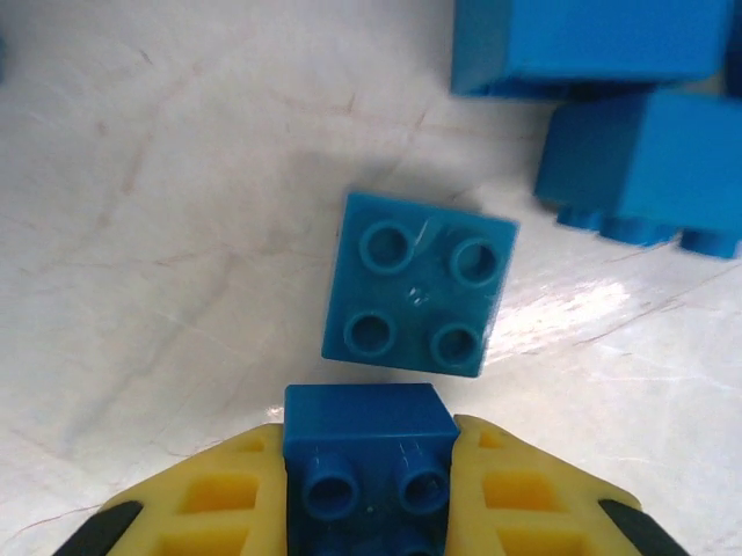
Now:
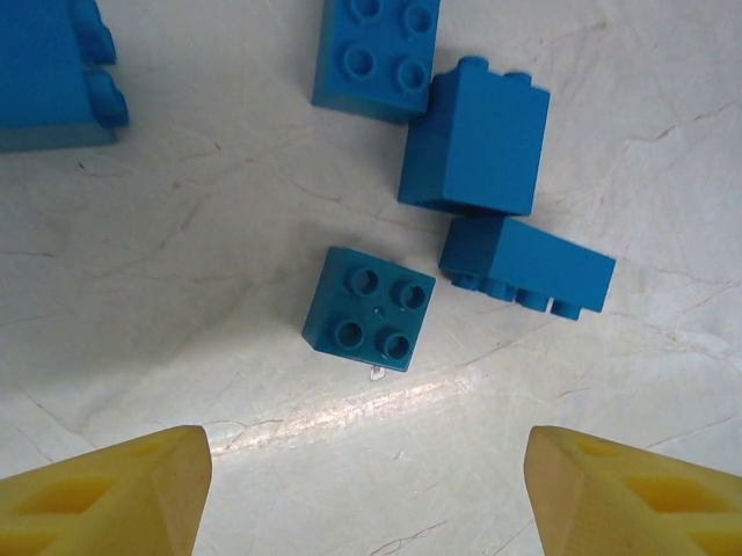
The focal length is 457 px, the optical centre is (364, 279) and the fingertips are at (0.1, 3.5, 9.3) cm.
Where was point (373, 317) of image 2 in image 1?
[408, 304]
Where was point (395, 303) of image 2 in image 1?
[446, 275]
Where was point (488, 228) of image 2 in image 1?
[620, 118]
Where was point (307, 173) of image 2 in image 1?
[292, 73]
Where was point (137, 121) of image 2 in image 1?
[21, 40]
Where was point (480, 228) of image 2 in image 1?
[604, 120]
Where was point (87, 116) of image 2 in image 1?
out of view
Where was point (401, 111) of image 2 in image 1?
out of view
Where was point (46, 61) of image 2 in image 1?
out of view
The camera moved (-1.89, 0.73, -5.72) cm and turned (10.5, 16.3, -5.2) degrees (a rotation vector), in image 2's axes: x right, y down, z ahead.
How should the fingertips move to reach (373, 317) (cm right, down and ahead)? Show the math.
In image 1: (408, 304)
Lens distortion: small
With the camera's turn undone = (408, 304) rotated by (-10.5, -16.3, 5.2) degrees = (269, 389)
Shift in x = 269 - 373 = -104 px
Pixels from centre = 269 - 364 = -95 px
Depth = (focal length × move right - pixels from centre × move ahead) / shift = (457 × (-1.89) - (-95) × (-5.72)) / (-104) = (-863.73 - 543.4) / (-104) = -1407.13 / (-104) = 13.5 cm
Right of the camera = (x - centre x) × depth / focal length = (373 - 364) × 13.5 / 457 = 0.3 cm
Down from the camera = (y - centre y) × depth / focal length = (317 - 279) × 13.5 / 457 = 1.1 cm
Offset = (right, down, depth) - fingertips = (0.3, 1.1, 13.5) - (0.1, 3.5, 9.3) = (0.2, -2.4, 4.2) cm
Is that point where the fingertips would close? no
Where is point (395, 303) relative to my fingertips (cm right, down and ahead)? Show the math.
In image 1: (446, 275)
Lens distortion: small
With the camera's turn undone = (446, 275) rotated by (-10.5, -16.3, 5.2) degrees = (311, 361)
Shift in x = 311 - 395 = -84 px
Pixels from centre = 311 - 364 = -53 px
Depth = (focal length × move right - pixels from centre × move ahead) / shift = (457 × (-1.89) - (-53) × (-5.72)) / (-84) = (-863.73 - 303.16) / (-84) = -1166.89 / (-84) = 13.9 cm
Right of the camera = (x - centre x) × depth / focal length = (395 - 364) × 13.9 / 457 = 0.9 cm
Down from the camera = (y - centre y) × depth / focal length = (303 - 279) × 13.9 / 457 = 0.7 cm
Offset = (right, down, depth) - fingertips = (0.9, 0.7, 13.9) - (0.1, 3.5, 9.3) = (0.8, -2.8, 4.6) cm
Is that point where the fingertips would close? no
